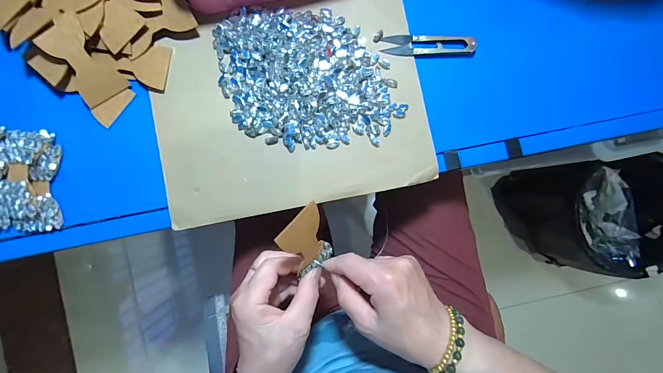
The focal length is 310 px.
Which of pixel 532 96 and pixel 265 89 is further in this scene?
pixel 532 96

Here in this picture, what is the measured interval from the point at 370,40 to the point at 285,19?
9.3cm

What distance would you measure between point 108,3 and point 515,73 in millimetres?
486

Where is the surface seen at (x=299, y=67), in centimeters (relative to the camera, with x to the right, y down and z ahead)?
(-3.3, -12.2, 31.9)

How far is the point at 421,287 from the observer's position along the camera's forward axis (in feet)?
0.833

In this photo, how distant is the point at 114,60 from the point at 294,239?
27.3 cm

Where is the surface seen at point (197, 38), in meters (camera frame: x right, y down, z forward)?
(-0.146, -0.162, 0.340)

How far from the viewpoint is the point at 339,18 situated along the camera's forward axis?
1.119 feet

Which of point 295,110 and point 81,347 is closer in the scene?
point 295,110

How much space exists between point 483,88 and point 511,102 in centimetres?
4.1

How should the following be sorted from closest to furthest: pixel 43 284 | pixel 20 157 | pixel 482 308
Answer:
pixel 20 157 < pixel 482 308 < pixel 43 284

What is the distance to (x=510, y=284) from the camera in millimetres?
1078

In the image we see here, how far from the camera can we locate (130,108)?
0.335m

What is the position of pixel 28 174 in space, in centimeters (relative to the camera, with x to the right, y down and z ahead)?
(-30.9, -1.2, 31.8)

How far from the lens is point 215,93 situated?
0.336 meters

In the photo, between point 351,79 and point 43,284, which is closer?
point 351,79

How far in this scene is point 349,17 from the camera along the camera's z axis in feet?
1.125

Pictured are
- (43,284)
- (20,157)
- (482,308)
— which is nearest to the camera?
(20,157)

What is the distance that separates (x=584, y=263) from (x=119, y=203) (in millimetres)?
938

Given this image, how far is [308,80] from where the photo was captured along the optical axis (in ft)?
1.051

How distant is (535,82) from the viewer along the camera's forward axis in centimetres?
41.9

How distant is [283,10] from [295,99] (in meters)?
0.104

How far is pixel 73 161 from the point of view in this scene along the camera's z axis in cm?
33.5
